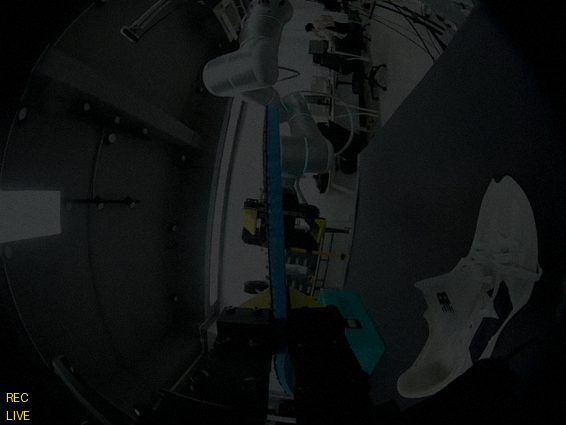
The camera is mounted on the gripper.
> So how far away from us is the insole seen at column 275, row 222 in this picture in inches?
3.0 in.
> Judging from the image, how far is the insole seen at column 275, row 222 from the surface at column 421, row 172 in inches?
17.5 in.
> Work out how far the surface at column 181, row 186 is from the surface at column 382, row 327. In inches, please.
140.0 in.
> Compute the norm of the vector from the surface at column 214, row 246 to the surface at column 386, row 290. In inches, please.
122.5 in.
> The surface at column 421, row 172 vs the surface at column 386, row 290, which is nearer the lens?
The surface at column 421, row 172.
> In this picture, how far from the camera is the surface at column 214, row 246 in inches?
124.6 in.
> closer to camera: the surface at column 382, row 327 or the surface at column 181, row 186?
The surface at column 382, row 327.
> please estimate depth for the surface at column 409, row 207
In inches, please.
15.7 in.
